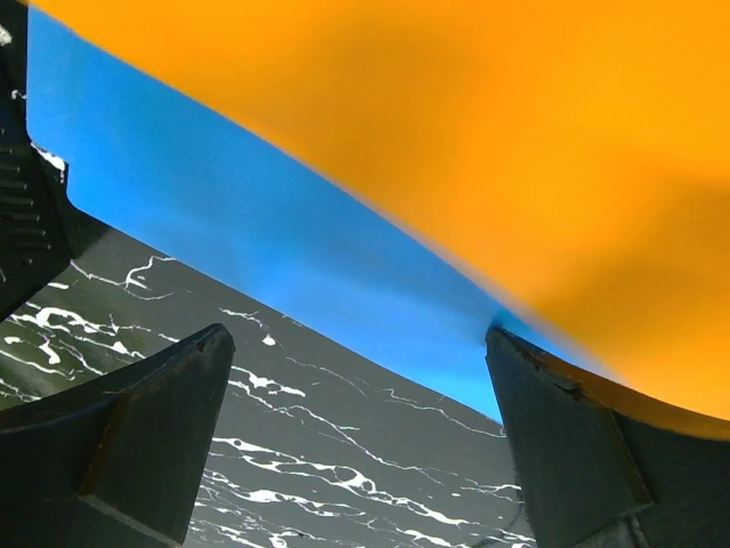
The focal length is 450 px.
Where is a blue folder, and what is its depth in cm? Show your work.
Position in the image: (285, 240)
Endpoints: (28, 92), (483, 354)
Size in pixels = sqrt((483 - 28)^2 + (354 - 92)^2) = 525 px
Real size: about 16.5 cm
Distance from the camera = focal length * real size / size in pixels = 450 * 16.5 / 525 = 14.1 cm
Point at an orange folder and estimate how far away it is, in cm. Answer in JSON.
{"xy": [456, 137], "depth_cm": 11.2}
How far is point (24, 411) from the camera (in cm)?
7.5
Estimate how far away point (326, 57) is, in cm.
10.6
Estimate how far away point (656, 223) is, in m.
0.11
